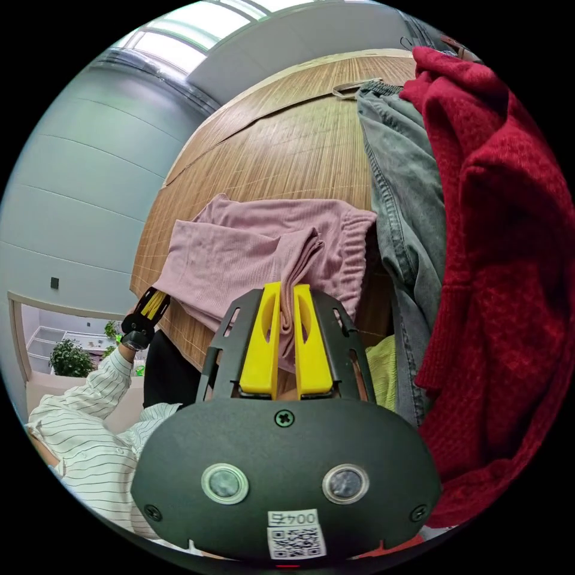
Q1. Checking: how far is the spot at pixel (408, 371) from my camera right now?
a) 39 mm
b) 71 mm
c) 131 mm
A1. c) 131 mm

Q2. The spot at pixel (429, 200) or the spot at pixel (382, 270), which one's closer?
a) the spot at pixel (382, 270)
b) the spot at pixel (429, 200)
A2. b) the spot at pixel (429, 200)

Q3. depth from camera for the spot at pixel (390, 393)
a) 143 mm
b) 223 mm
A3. a) 143 mm

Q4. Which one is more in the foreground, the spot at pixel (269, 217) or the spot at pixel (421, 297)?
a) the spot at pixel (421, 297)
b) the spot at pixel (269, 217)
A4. a) the spot at pixel (421, 297)

